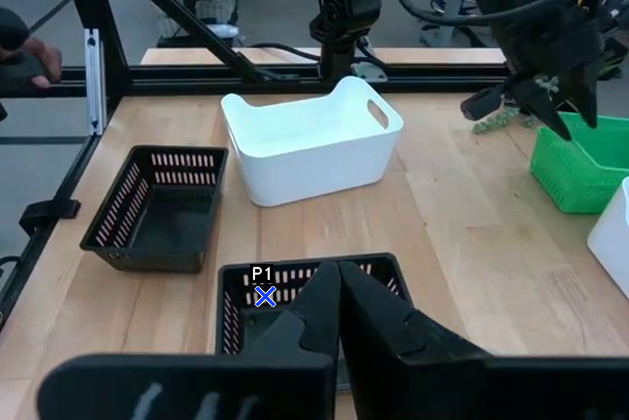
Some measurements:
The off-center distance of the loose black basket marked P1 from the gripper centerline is 1.7 in to the left.
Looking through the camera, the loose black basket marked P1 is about 13.6 in away.
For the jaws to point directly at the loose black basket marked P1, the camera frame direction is down.
